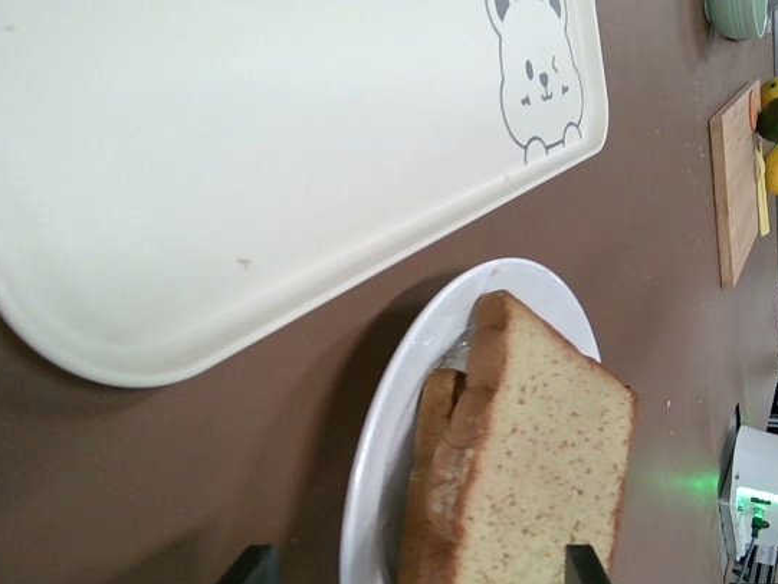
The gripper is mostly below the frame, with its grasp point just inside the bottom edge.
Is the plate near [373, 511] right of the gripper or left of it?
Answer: left
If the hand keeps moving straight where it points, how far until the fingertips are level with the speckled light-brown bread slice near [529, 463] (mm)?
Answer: 68 mm
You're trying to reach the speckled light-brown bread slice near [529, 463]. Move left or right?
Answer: right
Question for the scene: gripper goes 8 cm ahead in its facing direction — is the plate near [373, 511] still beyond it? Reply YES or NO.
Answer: NO
